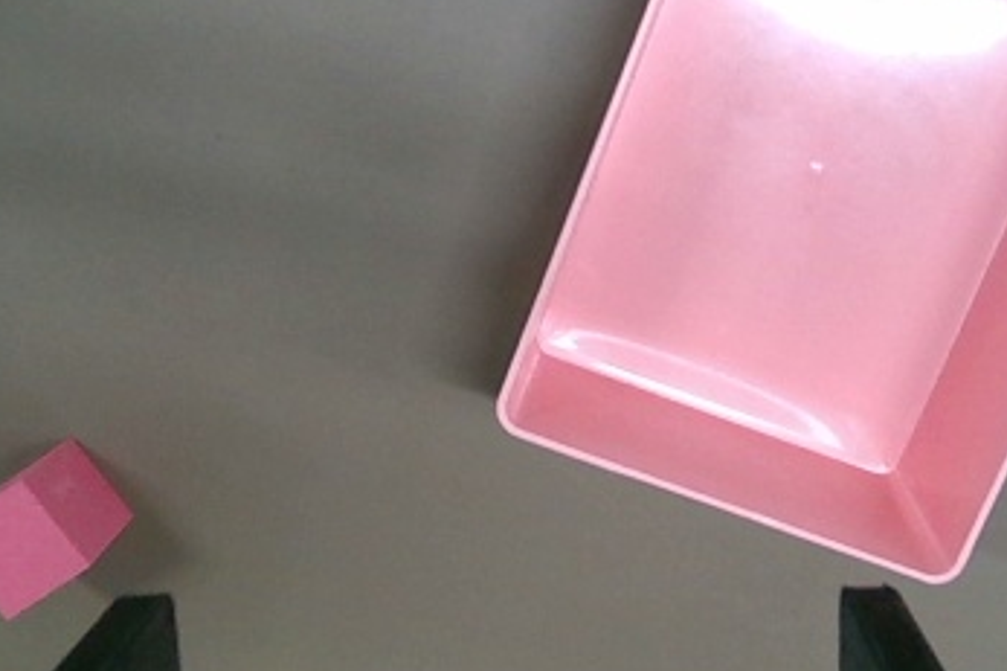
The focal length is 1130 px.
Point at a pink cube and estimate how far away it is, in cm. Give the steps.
Location: (33, 538)
Edge pixels: (4, 483), (74, 575)
Size in pixels = sqrt((74 - 4)^2 + (575 - 483)^2) = 116 px
Physical size ≈ 6.2 cm
Depth = focal length * physical size / size in pixels = 1130 * 6.2 / 116 = 60.4 cm
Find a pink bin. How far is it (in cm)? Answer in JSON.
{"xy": [909, 74], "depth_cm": 59.8}
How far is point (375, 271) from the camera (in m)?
0.63
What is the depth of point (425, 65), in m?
0.61
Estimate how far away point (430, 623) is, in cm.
67.4
